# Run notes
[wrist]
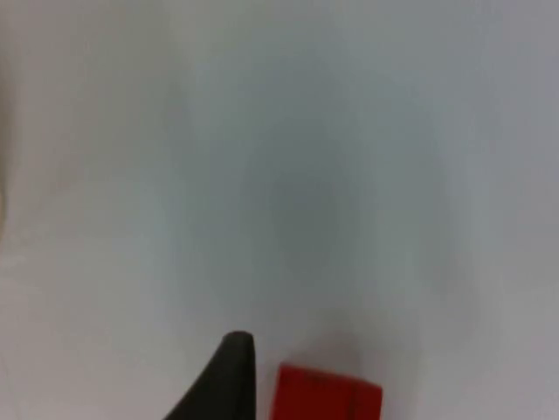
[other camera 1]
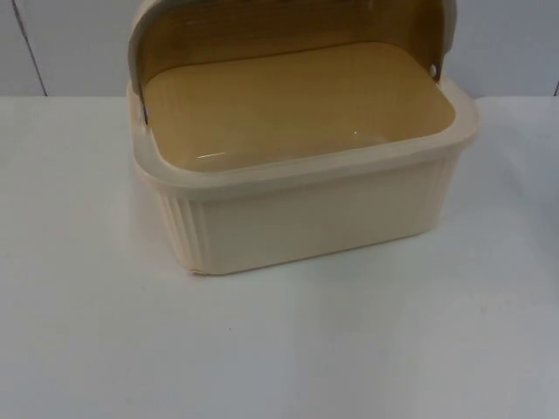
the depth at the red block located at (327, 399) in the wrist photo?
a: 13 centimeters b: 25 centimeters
b
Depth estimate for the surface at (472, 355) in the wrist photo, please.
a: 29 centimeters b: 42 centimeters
a
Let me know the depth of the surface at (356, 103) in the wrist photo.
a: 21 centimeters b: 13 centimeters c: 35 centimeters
c
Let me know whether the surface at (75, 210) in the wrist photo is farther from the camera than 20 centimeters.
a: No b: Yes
b
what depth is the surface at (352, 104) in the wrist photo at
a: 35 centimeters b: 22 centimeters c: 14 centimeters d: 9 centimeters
a
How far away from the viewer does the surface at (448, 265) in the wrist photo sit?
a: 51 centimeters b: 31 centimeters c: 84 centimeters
b
